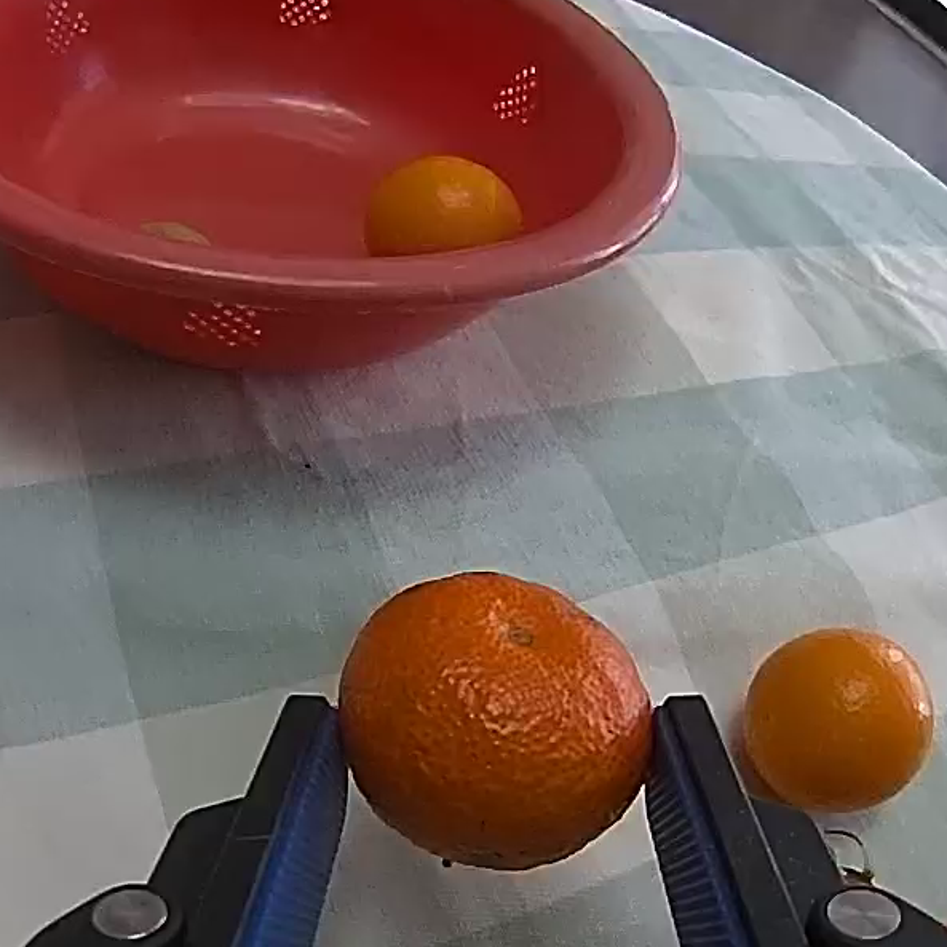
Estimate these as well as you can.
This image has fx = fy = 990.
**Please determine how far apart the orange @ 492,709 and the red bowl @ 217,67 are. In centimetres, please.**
25.0 centimetres.

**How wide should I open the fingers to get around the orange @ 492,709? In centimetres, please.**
3.7 centimetres.

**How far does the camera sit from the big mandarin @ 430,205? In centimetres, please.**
22.5 centimetres.

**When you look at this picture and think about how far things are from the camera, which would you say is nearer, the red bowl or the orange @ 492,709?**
The orange.

